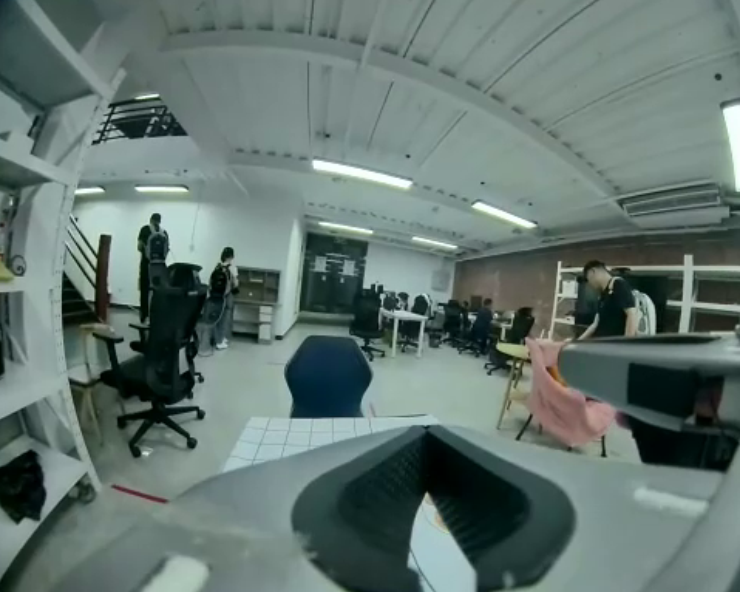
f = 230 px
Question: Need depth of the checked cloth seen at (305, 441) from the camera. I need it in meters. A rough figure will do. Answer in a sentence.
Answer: The distance from the camera to the checked cloth seen at (305, 441) is 0.6 metres.

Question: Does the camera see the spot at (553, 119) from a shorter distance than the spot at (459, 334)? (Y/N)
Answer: Y.

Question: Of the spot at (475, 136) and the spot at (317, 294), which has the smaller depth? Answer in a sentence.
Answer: Between the spot at (475, 136) and the spot at (317, 294), the one more in the foreground is the spot at (475, 136).

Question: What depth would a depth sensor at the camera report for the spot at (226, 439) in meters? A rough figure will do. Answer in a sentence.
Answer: The estimated depth of the spot at (226, 439) from the camera is 1.4 metres.

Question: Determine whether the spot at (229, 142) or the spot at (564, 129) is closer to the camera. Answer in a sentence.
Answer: Comparing the spot at (229, 142) with the spot at (564, 129), the nearer to the camera is the spot at (564, 129).

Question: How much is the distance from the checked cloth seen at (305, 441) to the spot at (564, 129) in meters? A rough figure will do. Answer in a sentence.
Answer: From the checked cloth seen at (305, 441) to the spot at (564, 129) it is 2.8 metres.

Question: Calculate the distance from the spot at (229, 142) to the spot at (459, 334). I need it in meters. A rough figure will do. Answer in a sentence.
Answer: The direct distance between the spot at (229, 142) and the spot at (459, 334) works out to 5.4 metres.

